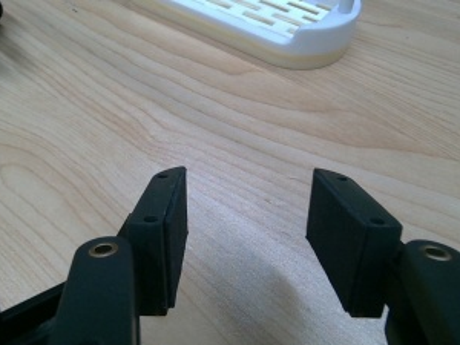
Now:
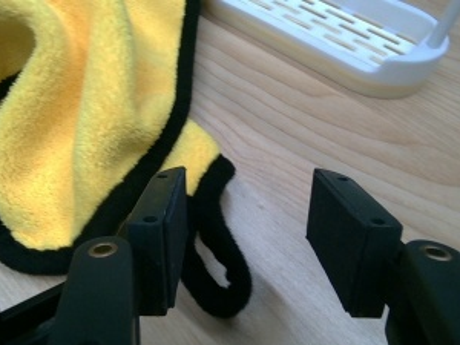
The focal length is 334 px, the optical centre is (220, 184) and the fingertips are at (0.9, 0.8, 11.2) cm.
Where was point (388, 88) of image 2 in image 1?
[307, 58]
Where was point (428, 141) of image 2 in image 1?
[347, 107]
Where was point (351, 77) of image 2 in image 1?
[270, 51]
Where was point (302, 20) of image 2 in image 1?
[222, 1]
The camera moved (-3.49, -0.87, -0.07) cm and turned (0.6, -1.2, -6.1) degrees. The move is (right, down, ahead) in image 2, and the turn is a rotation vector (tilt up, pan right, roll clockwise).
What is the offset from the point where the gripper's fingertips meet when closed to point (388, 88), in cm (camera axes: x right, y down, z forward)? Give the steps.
Same point in image 1: (307, 58)
Lens distortion: small
Corrected for the turn = (307, 58) rotated by (-0.6, 1.2, 6.1) degrees = (327, 72)
Disparity in x = 327 - 388 = -61 px
Pixels from centre = 327 - 220 = 107 px
Depth = (focal length · move right - pixels from centre · move ahead) / disparity = (334 · (-3.49) - 107 · (-0.07)) / (-61) = (-1165.66 - (-7.49)) / (-61) = -1158.17 / (-61) = 19.0 cm
Right of the camera = (x - centre x) · depth / focal length = (388 - 220) · 19.0 / 334 = 9.6 cm
Down from the camera = (y - centre y) · depth / focal length = (88 - 184) · 19.0 / 334 = -5.5 cm
Offset = (right, down, depth) - fingertips = (9.6, -5.5, 19.0) - (0.9, 0.8, 11.2) = (8.7, -6.3, 7.8) cm
Is that point where the fingertips would close? no
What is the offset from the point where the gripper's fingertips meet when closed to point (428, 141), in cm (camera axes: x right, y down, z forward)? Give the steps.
Same point in image 1: (347, 107)
Lens distortion: small
Corrected for the turn = (347, 107) rotated by (-0.6, 1.2, 6.1) degrees = (362, 124)
Disparity in x = 362 - 428 = -66 px
Pixels from centre = 362 - 220 = 142 px
Depth = (focal length · move right - pixels from centre · move ahead) / disparity = (334 · (-3.49) - 142 · (-0.07)) / (-66) = (-1165.66 - (-9.94)) / (-66) = -1155.72 / (-66) = 17.5 cm
Right of the camera = (x - centre x) · depth / focal length = (428 - 220) · 17.5 / 334 = 10.9 cm
Down from the camera = (y - centre y) · depth / focal length = (141 - 184) · 17.5 / 334 = -2.3 cm
Offset = (right, down, depth) - fingertips = (10.9, -2.3, 17.5) - (0.9, 0.8, 11.2) = (10.0, -3.1, 6.3) cm
Is that point where the fingertips would close? no
